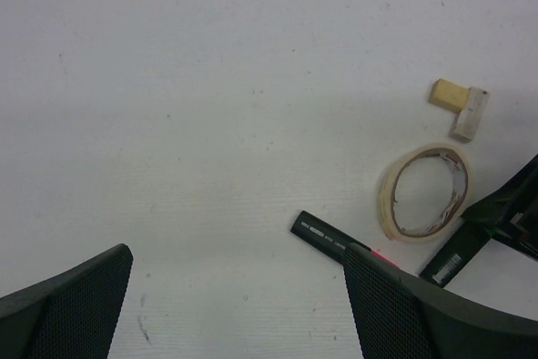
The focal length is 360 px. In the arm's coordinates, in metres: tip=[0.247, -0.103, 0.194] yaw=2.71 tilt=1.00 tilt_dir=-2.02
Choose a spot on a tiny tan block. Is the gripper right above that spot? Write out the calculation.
Tiny tan block: pixel (450, 96)
Going straight down, the gripper lands at: (236, 267)
Gap right in the image: about 0.209 m
Gap up in the image: about 0.167 m
Image right, in the arm's axes = (cos(yaw), sin(yaw)) = (cos(2.71), sin(2.71)) = (-0.908, 0.418)
Image up, in the arm's axes = (-sin(yaw), cos(yaw)) = (-0.418, -0.908)
Move = gap right * image right + gap up * image up = 0.209 * (-0.908, 0.418) + 0.167 * (-0.418, -0.908) = (-0.260, -0.064) m
Target = tip + move = (0.247, -0.103) + (-0.260, -0.064) = (-0.013, -0.167) m
Length of the move = sqrt((-0.260)^2 + (-0.064)^2) = 0.268 m
Lined up (within 0.02 m)? 0.268 >= 0.02, so no
